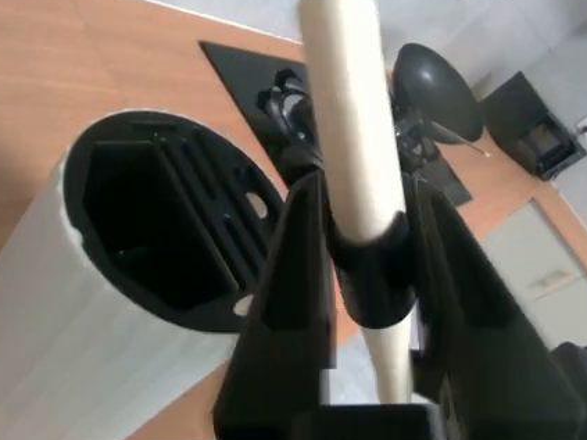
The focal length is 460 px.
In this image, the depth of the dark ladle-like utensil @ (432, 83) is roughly 1110 mm.
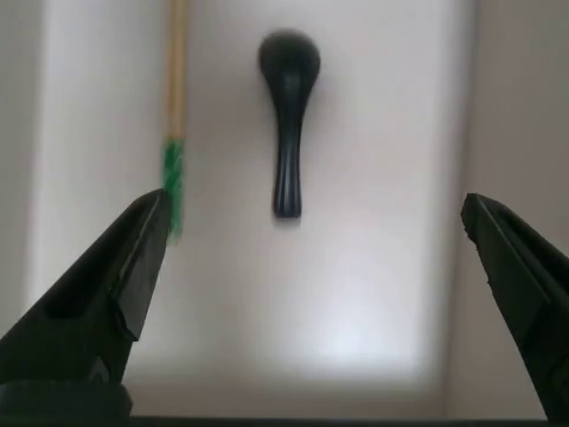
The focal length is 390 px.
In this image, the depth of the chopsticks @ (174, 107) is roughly 295 mm.
